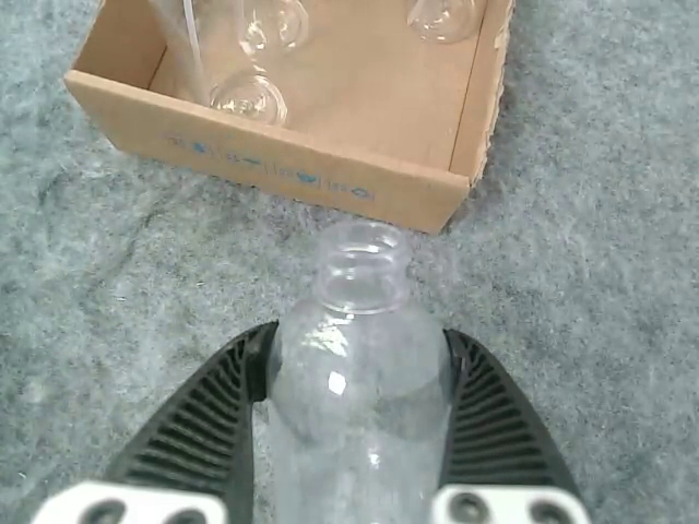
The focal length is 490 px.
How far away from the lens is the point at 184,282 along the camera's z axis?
0.212m

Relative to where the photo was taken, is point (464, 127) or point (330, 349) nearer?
point (330, 349)

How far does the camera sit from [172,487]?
79mm

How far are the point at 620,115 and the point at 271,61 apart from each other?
17.4cm

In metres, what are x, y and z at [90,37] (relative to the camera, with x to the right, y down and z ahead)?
(-0.105, -0.088, 0.193)

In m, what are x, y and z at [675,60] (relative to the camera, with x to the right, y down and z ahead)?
(0.163, -0.104, 0.253)

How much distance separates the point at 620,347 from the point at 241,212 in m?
0.174

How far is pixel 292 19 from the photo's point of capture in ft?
0.826

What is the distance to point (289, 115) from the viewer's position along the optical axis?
23.7cm

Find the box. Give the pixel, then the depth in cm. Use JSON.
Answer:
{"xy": [274, 180], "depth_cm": 21.0}

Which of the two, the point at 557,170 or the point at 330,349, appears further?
the point at 557,170

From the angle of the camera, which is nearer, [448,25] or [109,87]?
[109,87]

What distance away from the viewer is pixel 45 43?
0.245m

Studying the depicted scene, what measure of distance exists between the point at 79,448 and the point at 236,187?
0.124 m

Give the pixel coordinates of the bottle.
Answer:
(360, 274)

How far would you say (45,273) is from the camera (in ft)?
0.695

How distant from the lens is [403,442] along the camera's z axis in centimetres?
12.1

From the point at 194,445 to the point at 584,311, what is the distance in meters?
0.179

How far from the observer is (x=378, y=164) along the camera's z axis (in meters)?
0.172
